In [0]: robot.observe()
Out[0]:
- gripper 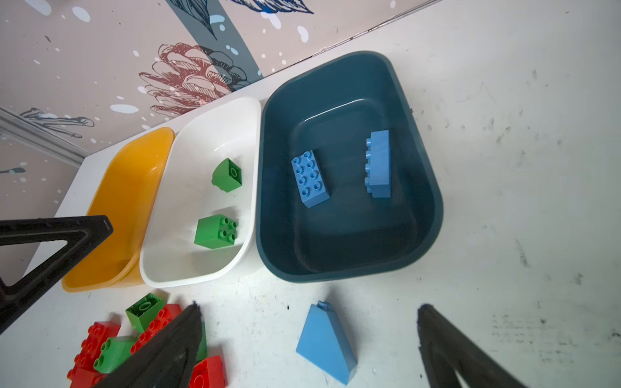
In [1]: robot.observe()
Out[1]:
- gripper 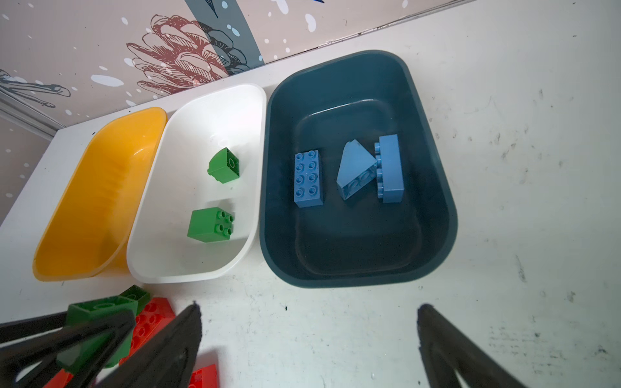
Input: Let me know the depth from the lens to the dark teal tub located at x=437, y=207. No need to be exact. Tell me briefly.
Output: About 0.18 meters from the camera.
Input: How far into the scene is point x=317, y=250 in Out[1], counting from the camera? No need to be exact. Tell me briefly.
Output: About 0.24 meters from the camera.
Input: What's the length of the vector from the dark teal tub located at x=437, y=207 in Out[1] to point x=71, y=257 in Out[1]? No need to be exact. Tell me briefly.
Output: Best guess: 0.48 meters.
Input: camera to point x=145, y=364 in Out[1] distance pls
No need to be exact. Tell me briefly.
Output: Roughly 0.06 meters.
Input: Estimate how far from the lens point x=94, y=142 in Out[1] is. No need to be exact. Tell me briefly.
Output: Estimated at 0.36 meters.
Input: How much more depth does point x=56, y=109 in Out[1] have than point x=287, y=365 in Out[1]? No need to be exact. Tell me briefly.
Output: Roughly 0.35 meters.
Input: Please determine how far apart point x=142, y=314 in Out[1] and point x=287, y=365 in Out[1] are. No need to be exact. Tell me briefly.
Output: Roughly 0.18 meters.
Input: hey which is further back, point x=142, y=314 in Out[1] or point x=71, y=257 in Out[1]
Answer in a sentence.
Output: Point x=71, y=257 in Out[1] is farther.
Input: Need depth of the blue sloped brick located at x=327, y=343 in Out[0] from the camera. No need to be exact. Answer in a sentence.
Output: It's about 0.18 meters away.
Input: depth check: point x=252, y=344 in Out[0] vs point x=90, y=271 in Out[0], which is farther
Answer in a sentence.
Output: Point x=90, y=271 in Out[0] lies farther out.
